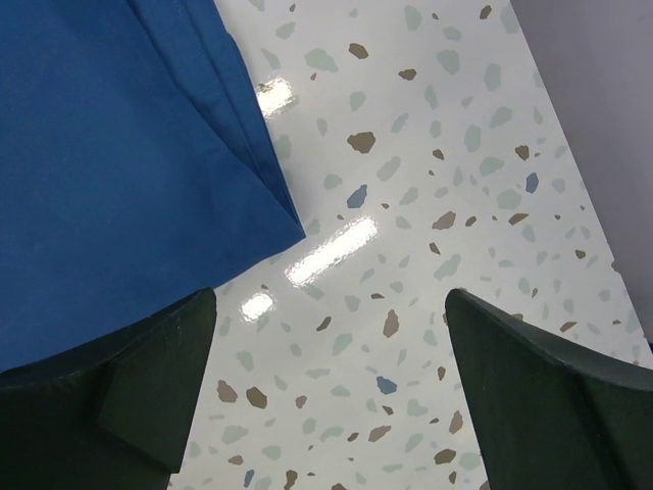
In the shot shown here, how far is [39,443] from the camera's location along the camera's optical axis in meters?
0.061

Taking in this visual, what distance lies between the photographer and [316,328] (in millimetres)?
300

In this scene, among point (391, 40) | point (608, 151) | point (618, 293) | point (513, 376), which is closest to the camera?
point (513, 376)

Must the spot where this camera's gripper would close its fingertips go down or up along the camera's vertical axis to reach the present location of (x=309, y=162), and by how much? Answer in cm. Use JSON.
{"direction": "up", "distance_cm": 7.8}

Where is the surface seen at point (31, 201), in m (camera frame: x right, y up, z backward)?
(-0.179, 0.029, -0.234)

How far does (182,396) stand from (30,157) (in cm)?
19.9

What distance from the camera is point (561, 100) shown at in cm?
32.3

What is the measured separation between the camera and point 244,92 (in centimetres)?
25.2

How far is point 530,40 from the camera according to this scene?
307mm

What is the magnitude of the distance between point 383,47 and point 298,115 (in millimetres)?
74

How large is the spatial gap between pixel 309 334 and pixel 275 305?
3.5cm

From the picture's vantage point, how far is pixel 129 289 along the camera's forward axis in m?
0.256

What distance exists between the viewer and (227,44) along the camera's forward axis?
0.799 ft

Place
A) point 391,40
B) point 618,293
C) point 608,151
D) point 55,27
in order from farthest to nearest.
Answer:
point 618,293, point 608,151, point 391,40, point 55,27

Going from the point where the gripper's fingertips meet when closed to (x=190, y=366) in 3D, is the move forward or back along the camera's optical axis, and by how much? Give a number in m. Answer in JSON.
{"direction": "back", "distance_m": 0.027}

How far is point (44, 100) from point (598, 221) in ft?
1.365

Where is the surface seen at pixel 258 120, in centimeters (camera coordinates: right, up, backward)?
(-4.9, 8.4, -25.7)

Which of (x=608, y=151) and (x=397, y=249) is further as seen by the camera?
(x=608, y=151)

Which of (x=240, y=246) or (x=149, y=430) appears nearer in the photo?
(x=149, y=430)

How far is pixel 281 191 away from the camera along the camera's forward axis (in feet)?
0.879

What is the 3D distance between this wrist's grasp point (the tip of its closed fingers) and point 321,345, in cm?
16.3

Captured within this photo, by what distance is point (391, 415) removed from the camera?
0.333 m

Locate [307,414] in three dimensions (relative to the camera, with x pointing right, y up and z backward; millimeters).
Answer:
(-21, -128, -313)

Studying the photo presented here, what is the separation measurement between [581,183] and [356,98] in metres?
0.206

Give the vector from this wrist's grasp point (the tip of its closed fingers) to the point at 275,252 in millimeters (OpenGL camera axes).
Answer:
(-39, 17, -128)

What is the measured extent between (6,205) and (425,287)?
282mm

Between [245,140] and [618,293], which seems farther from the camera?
[618,293]
